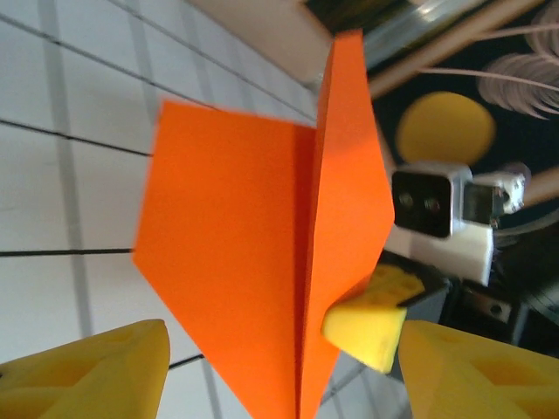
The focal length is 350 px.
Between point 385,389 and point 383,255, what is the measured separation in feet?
1.487

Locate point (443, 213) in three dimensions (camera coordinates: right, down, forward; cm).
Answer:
(9.6, 0.1, 19.9)

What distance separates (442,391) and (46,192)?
28.0 cm

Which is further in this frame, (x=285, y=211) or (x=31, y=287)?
(x=31, y=287)

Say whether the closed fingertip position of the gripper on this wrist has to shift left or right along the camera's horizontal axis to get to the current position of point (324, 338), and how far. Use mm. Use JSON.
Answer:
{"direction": "right", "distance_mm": 22}

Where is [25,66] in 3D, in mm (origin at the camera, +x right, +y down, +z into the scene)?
(-205, -117, 277)

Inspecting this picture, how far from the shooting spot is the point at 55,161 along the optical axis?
0.268m

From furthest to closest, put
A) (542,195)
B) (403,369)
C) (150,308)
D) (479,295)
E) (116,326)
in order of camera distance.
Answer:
(542,195) > (150,308) > (116,326) > (479,295) > (403,369)

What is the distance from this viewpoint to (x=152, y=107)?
378 mm

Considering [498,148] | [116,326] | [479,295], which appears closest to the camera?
[479,295]

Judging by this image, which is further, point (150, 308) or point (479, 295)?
point (150, 308)

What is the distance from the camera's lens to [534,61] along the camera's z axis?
653 millimetres

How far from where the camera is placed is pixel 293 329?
0.174 meters

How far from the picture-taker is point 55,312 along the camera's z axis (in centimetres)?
22.9

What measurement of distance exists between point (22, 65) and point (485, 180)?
349 mm

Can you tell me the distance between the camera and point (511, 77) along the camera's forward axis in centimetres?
67.2

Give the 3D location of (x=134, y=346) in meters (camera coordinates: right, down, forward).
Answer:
(-0.031, 0.029, 0.074)

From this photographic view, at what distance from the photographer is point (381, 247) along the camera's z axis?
0.173 metres

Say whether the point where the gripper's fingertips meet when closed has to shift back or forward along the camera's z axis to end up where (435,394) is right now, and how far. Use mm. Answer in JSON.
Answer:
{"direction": "back", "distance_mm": 19}

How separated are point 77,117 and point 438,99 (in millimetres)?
703

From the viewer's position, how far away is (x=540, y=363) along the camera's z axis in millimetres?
68

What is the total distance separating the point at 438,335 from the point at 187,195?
0.398 feet

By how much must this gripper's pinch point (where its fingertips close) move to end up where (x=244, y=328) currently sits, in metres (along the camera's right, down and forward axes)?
(-0.018, 0.023, 0.076)

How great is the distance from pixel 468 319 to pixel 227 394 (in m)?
0.221

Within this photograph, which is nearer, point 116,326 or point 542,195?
point 116,326

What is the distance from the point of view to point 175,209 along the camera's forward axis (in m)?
0.162

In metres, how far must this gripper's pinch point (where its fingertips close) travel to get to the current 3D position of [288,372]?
0.093
